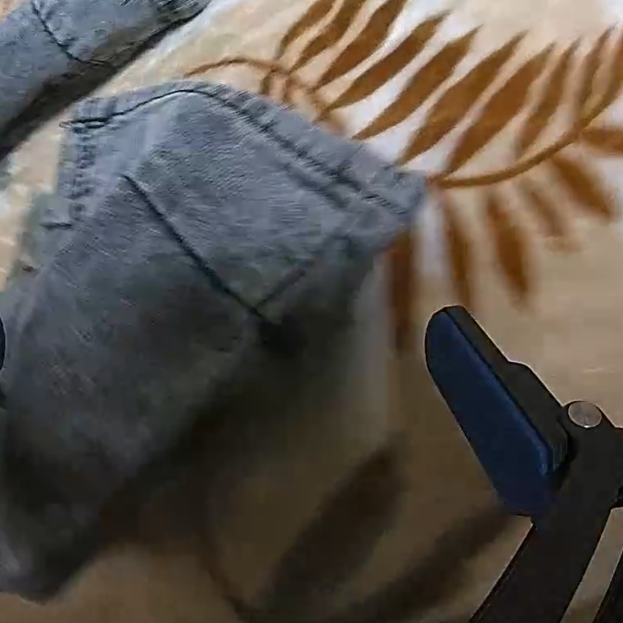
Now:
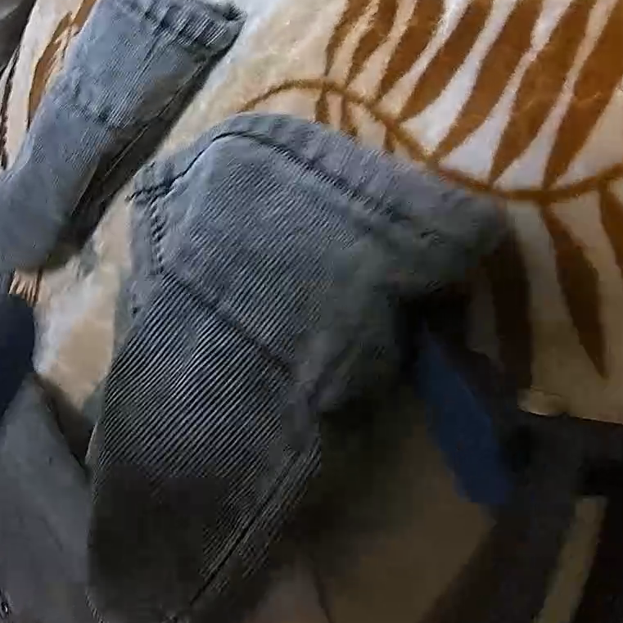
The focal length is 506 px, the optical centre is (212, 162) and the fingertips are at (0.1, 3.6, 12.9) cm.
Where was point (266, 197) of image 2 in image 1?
[224, 144]
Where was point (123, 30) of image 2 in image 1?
out of view
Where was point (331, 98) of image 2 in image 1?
[276, 79]
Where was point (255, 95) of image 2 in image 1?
[207, 62]
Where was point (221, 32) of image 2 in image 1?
[191, 3]
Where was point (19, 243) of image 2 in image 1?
out of view
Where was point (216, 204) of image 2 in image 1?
[182, 138]
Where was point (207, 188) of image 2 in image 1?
[172, 125]
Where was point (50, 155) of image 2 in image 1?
[2, 69]
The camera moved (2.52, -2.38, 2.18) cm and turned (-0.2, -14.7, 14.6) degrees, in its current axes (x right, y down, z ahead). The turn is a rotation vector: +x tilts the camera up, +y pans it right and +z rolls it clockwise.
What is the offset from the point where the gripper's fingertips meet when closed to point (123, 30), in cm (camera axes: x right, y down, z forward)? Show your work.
In image 1: out of view, so can't triangulate
Estimated depth ≈ 19.8 cm
Right of the camera ≈ -3.6 cm
Down from the camera ≈ -5.3 cm
From the fingertips = (right, down, depth) − fingertips = (-3.6, -5.3, 19.8) − (0.1, 3.6, 12.9) = (-3.7, -8.9, 6.9) cm
Between the fingers? no
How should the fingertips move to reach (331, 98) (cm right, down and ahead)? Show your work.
In image 1: (276, 79)
Lens distortion: small
Corrected for the turn = (276, 79) rotated by (0.2, 14.7, -14.6) degrees = (388, 40)
Parallax in y = 40 − 98 = -58 px
Pixels from centre = 40 − 162 = -122 px
Depth = (focal length × move down − pixels from centre × move ahead) / parallax = (506 × (-2.38) − (-122) × 2.18) / (-58) = (-1204.28 − (-265.96)) / (-58) = -938.32 / (-58) = 16.2 cm
Right of the camera = (x − centre x) × depth / focal length = (331 − 212) × 16.2 / 506 = 3.8 cm
Down from the camera = (y − centre y) × depth / focal length = (98 − 162) × 16.2 / 506 = -2.0 cm
From the fingertips = (right, down, depth) − fingertips = (3.8, -2.0, 16.2) − (0.1, 3.6, 12.9) = (3.7, -5.6, 3.3) cm
Between the fingers? no
